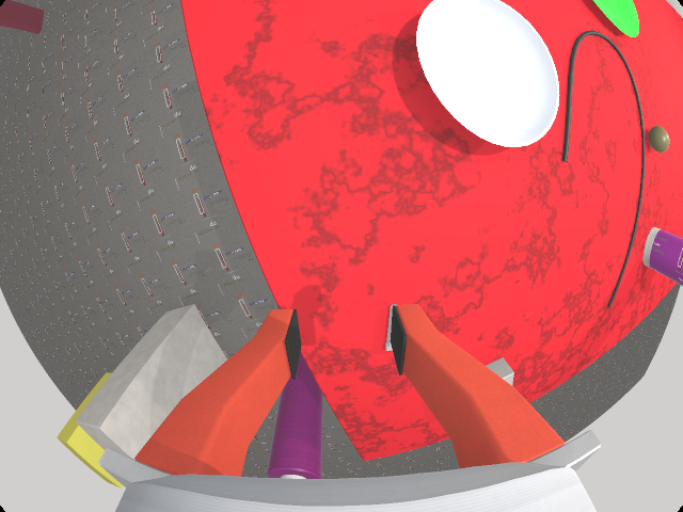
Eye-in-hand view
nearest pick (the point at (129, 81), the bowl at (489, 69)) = the bowl at (489, 69)
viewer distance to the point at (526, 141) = 0.151 meters
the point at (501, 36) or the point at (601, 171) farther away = the point at (601, 171)
